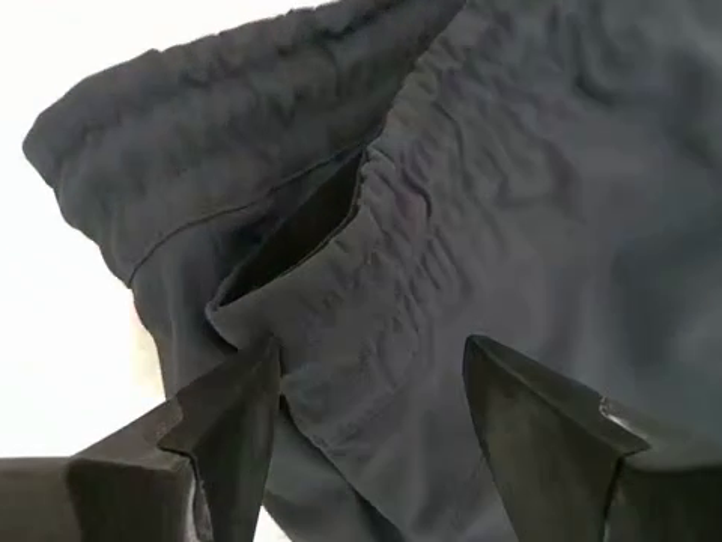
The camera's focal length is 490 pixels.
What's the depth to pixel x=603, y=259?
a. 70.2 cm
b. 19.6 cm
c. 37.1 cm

b

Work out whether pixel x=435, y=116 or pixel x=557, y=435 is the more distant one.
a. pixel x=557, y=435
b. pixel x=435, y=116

b

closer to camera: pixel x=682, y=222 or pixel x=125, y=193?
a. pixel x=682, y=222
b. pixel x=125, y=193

b

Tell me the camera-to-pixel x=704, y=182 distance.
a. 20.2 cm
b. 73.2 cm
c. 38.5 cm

a

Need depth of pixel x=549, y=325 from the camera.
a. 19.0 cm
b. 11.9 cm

a

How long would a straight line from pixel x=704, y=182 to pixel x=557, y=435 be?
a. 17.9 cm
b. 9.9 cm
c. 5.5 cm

a

